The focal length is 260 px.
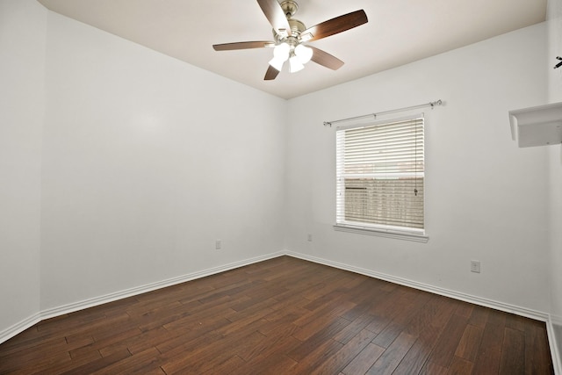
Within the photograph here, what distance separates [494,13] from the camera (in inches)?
88.4

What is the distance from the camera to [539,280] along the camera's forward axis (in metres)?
2.38

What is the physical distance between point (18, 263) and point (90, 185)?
2.63 ft

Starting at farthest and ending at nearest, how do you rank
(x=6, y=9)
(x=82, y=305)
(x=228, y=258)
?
(x=228, y=258), (x=82, y=305), (x=6, y=9)

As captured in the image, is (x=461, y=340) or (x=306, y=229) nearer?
(x=461, y=340)

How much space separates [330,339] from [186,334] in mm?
1135

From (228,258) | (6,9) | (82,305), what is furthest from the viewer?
(228,258)

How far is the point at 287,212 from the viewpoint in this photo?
4.56 metres

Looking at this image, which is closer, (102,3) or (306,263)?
(102,3)

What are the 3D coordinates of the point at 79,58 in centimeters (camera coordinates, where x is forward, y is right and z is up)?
(247, -189, 121)

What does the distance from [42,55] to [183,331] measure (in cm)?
262

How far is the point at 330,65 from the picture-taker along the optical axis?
254 centimetres

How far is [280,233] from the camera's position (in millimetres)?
4500

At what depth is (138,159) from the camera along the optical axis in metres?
2.87

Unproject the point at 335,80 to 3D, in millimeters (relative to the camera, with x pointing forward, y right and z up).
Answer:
(3709, 759, 1507)

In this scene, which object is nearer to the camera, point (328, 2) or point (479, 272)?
point (328, 2)

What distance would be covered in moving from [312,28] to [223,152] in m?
2.11

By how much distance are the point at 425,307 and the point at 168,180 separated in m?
3.06

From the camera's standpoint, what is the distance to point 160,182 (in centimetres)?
304

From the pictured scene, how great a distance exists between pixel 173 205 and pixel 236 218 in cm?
97

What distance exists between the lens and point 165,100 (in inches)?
121

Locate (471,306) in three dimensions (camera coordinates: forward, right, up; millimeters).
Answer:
(2623, 1900, -1179)

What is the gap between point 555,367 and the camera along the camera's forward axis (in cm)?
169
